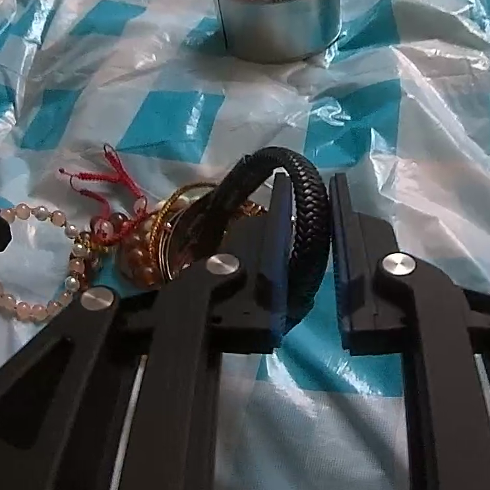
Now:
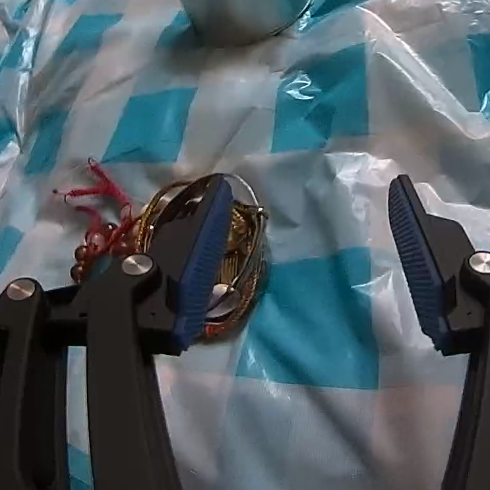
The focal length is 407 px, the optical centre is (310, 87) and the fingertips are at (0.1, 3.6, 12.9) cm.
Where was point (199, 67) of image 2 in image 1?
[226, 75]
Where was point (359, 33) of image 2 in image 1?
[393, 71]
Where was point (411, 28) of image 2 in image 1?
[438, 76]
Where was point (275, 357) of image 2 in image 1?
[297, 363]
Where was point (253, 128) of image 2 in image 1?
[283, 143]
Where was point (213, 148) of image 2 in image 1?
[240, 156]
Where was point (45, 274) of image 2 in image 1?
[38, 253]
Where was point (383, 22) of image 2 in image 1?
[414, 66]
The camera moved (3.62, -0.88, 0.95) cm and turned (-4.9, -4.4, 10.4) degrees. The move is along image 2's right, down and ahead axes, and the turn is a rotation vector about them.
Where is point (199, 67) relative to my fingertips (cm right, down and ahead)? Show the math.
Match in image 1: (226, 75)
Lens distortion: small
With the camera's turn undone = (226, 75) rotated by (4.9, 4.4, -10.4) degrees = (254, 53)
Parallax in x = 254 - 199 = 55 px
Pixels from centre = 254 - 310 = -56 px
Depth = (focal length * move right - pixels from centre * move ahead) / parallax = (407 * 3.62 - (-56) * 0.95) / 55 = (1473.34 - (-53.2)) / 55 = 1526.54 / 55 = 27.8 cm
Right of the camera ≈ -7.9 cm
Down from the camera ≈ -1.4 cm
From the fingertips = (right, down, depth) - fingertips = (-7.9, -1.4, 27.8) - (0.1, 3.6, 12.9) = (-8.0, -5.0, 14.9) cm
Would the fingertips close on that exact spot? no
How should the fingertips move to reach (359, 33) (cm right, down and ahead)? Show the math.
Match in image 1: (393, 71)
Lens distortion: small
With the camera's turn undone = (393, 71) rotated by (4.9, 4.4, -10.4) degrees = (419, 17)
Parallax in x = 419 - 359 = 60 px
Pixels from centre = 419 - 310 = 109 px
Depth = (focal length * move right - pixels from centre * move ahead) / parallax = (407 * 3.62 - 109 * 0.95) / 60 = (1473.34 - 103.55) / 60 = 1369.79 / 60 = 22.8 cm
Right of the camera = (x - centre x) * depth / focal length = (359 - 310) * 22.8 / 407 = 2.7 cm
Down from the camera = (y - centre y) * depth / focal length = (33 - 87) * 22.8 / 407 = -3.0 cm
From the fingertips = (right, down, depth) - fingertips = (2.7, -3.0, 22.8) - (0.1, 3.6, 12.9) = (2.6, -6.6, 9.9) cm
Would the fingertips close on that exact spot? no
